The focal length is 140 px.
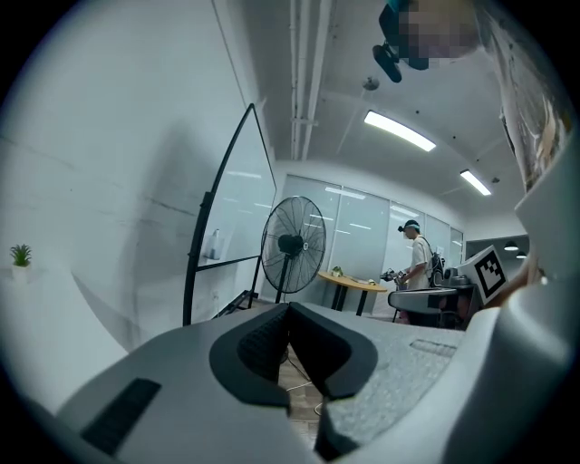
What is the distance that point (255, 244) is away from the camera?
1.357 m

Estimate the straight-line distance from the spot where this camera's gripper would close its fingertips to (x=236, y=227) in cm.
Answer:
81.2

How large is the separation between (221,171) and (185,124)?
40.4 cm

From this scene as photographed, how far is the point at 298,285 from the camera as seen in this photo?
111.4 cm

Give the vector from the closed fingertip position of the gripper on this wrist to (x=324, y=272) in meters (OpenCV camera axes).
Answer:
(0.554, 0.589, 1.980)

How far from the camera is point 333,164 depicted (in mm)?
2623

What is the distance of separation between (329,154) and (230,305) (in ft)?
10.777

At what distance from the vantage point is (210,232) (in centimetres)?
56.9

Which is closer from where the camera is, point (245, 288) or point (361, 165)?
point (245, 288)

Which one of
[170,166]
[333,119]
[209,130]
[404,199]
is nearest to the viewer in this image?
[170,166]

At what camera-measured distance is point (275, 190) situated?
69.80 inches

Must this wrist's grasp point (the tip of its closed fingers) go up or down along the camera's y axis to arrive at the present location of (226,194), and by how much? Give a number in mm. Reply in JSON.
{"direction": "up", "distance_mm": 242}

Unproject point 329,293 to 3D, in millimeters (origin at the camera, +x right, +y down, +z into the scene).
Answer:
(725, 1112, 2312)

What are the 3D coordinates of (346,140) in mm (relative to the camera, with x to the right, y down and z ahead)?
(1300, -2095, 2644)

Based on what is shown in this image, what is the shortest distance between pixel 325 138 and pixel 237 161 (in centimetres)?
286.9

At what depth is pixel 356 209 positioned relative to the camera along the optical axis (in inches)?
99.64

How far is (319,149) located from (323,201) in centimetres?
121.7

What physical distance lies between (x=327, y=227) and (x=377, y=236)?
1073 millimetres

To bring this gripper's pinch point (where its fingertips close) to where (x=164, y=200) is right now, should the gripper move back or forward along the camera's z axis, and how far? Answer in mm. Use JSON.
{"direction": "forward", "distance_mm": 442}

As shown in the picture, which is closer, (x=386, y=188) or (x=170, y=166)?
(x=170, y=166)

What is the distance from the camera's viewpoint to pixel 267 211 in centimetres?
162.0

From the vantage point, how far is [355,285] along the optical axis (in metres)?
1.443

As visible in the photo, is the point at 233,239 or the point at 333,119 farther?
the point at 333,119

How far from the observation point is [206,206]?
51.0 cm

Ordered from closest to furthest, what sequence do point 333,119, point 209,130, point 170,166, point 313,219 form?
point 170,166, point 209,130, point 313,219, point 333,119

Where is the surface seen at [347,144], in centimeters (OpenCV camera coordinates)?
(132.3, -199.5, 267.7)

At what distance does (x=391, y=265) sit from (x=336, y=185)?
6.515 ft
